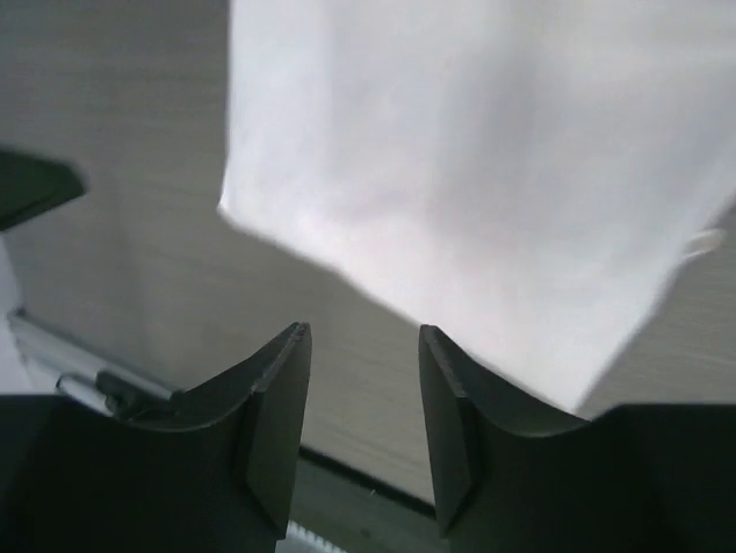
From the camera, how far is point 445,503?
9.2 cm
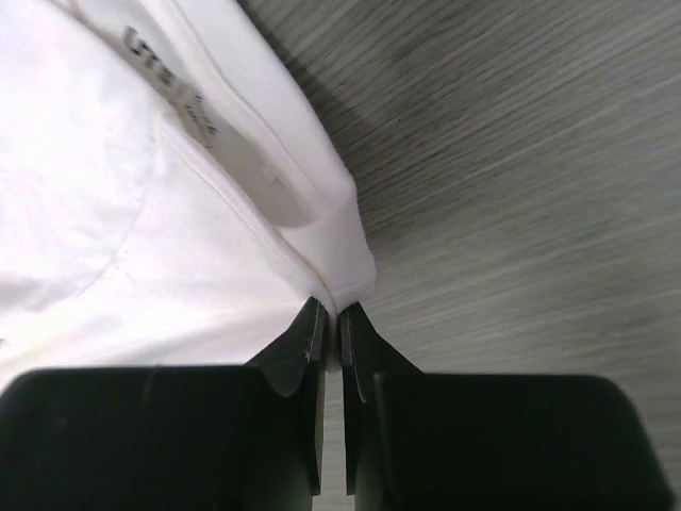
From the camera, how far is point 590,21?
10.3 cm
